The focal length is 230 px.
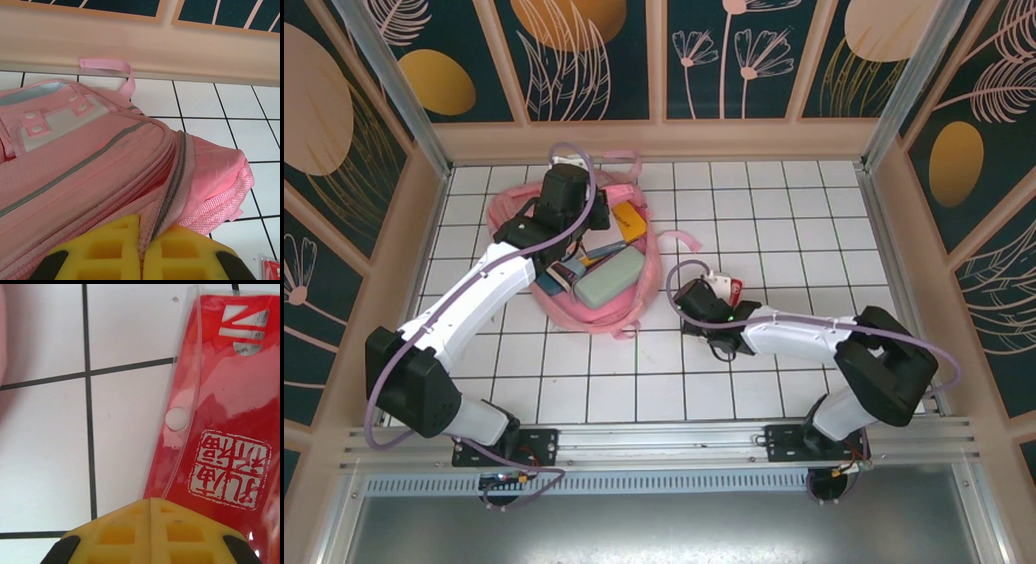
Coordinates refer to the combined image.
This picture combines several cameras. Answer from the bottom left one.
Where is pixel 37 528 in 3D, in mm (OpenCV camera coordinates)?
(-64, 66, 144)

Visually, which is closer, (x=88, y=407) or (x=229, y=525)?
(x=229, y=525)

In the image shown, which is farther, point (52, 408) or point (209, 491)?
point (52, 408)

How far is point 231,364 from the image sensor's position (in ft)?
0.433

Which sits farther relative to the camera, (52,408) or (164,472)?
(52,408)

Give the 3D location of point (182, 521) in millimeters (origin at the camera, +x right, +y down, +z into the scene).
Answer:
(13, 30, 70)

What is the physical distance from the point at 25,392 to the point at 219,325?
134 millimetres

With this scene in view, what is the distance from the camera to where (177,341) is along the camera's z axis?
0.144 metres

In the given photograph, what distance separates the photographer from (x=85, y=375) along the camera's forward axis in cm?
15.4

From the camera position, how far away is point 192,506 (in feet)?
0.408

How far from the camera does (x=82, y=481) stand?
0.143m

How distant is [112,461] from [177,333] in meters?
0.089

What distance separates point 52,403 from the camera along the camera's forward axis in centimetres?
15.6

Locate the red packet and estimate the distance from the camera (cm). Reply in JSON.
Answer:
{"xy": [239, 401], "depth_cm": 12.8}

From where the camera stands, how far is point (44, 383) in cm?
16.0

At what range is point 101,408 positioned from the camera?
148 mm

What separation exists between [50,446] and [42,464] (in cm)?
1.3
